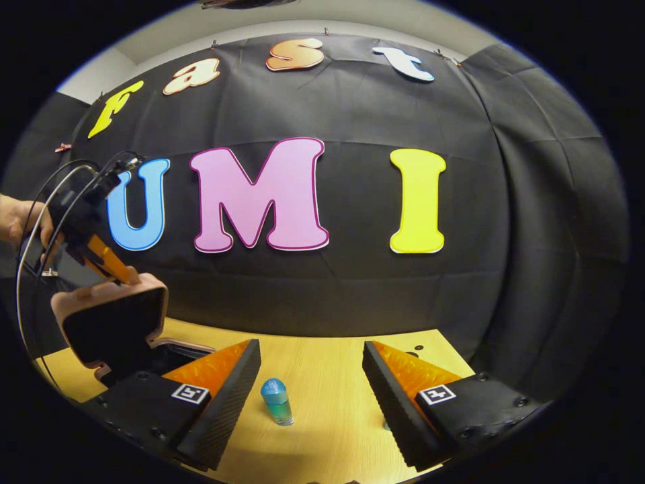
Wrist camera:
Query: Quick one: depth of the blue-green bottle near (x=275, y=402), in mm?
Result: 218
Query: What depth would a depth sensor at the camera report for the wooden table near (x=322, y=362), in mm?
Result: 484
Query: Figure out whether the surface at (x=314, y=216) or the surface at (x=463, y=342) is nearer the camera.
Result: surface at (x=314, y=216)
Query: What distance separates the surface at (x=461, y=236) from the camera, in mm?
Result: 524
Query: How much distance separates the camera from the surface at (x=416, y=125), in mm?
Result: 482
Query: What depth does the camera see the surface at (x=151, y=122) at, in mm?
Result: 429
Query: The surface at (x=351, y=180) — depth, in mm?
Result: 495
Query: From where this photo was taken, how far away is the surface at (x=283, y=127), in mm?
Result: 474
